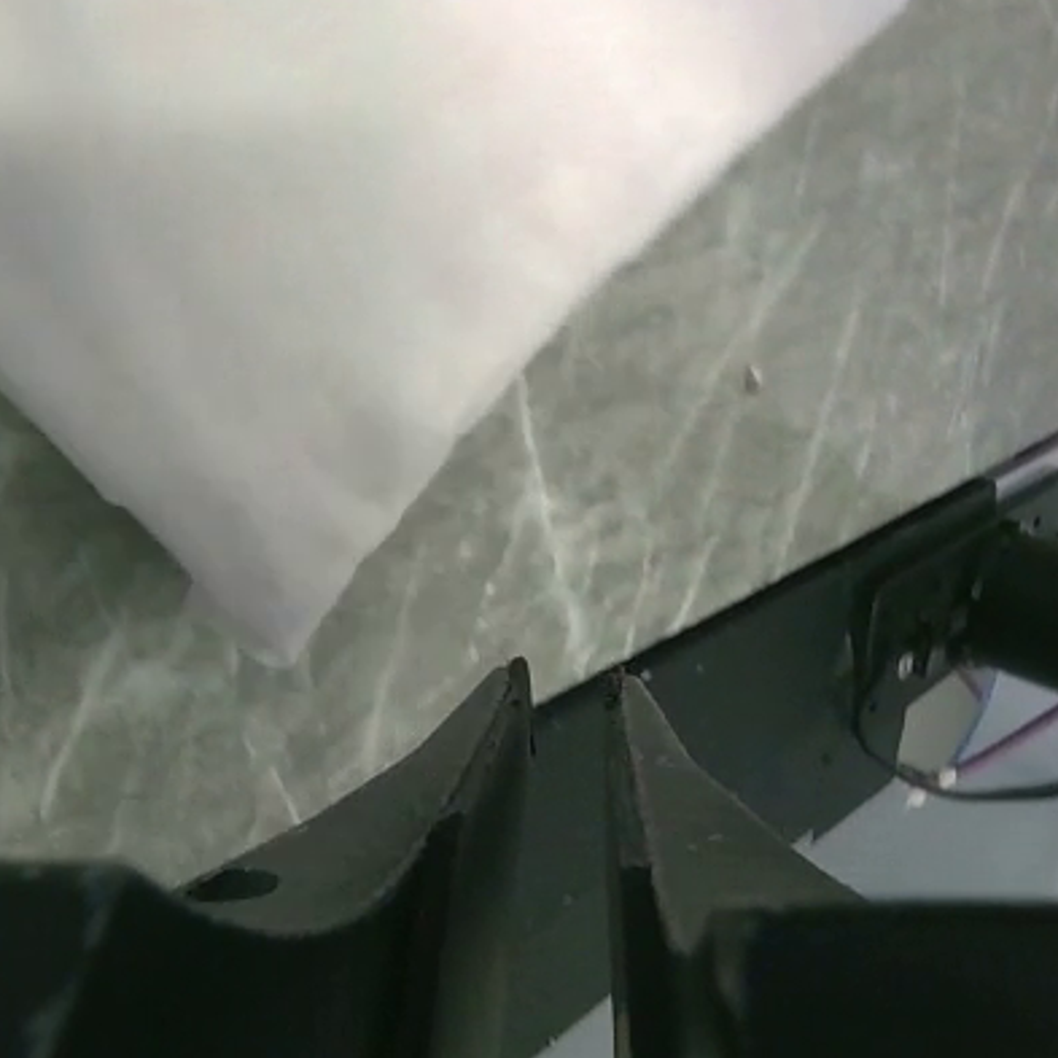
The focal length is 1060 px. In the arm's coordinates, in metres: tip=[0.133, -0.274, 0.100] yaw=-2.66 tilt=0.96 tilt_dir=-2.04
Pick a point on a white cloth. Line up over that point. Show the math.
White cloth: pixel (249, 192)
Going straight down, the gripper lands at: (241, 547)
Offset right in the picture ≈ 0.009 m
Offset up in the picture ≈ 0.064 m
Picture right, in the arm's axes = (cos(yaw), sin(yaw)) = (cos(-2.66), sin(-2.66)) = (-0.886, -0.463)
Picture up, in the arm's axes = (-sin(yaw), cos(yaw)) = (0.463, -0.886)
Move = offset right × picture right + offset up × picture up = 0.009 × (-0.886, -0.463) + 0.064 × (0.463, -0.886) = (0.022, -0.061) m
New position = tip + move = (0.133, -0.274) + (0.022, -0.061) = (0.155, -0.335) m
Distance to move = √(0.022² + (-0.061)²) = 0.065 m
Lined up before moving (within 0.02 m)? 0.065 ≥ 0.02, so no
